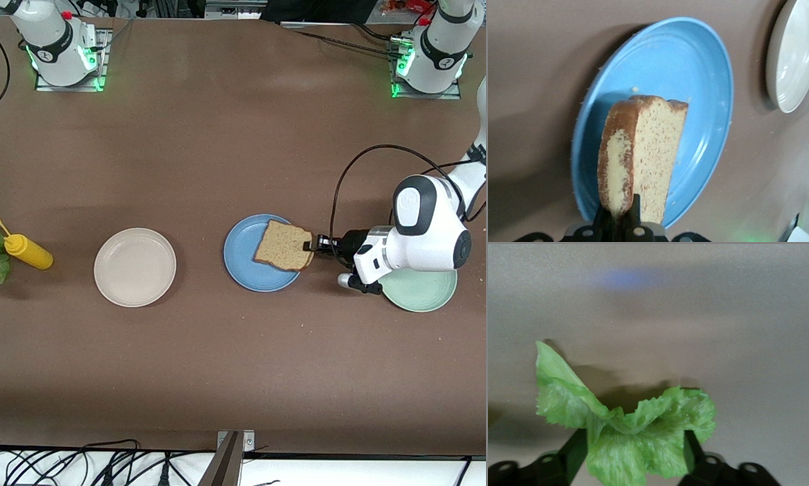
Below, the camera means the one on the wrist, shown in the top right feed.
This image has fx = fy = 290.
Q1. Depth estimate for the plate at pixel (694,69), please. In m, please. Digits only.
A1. 0.276

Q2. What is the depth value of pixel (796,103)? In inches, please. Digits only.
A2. 20.0

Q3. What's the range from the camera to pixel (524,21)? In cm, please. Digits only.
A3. 15.8

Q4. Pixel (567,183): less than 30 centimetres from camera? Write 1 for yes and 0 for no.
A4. 1

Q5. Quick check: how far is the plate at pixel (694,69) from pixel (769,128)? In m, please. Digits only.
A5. 0.296

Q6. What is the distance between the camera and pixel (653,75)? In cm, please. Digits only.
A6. 24.0

